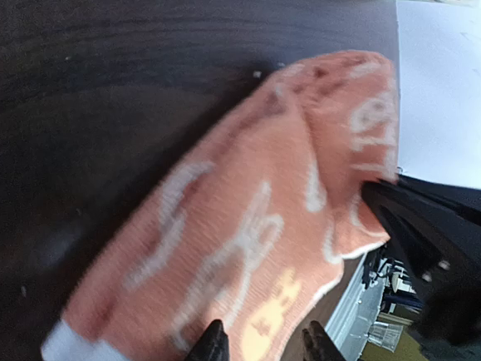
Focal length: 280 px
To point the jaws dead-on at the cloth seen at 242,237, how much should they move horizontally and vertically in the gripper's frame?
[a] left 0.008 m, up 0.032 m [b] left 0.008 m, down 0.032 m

[a]

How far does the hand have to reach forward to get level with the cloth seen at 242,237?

0.017 m

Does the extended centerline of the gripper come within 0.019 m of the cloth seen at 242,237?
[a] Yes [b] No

[b]

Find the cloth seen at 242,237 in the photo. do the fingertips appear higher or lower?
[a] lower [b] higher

[a]

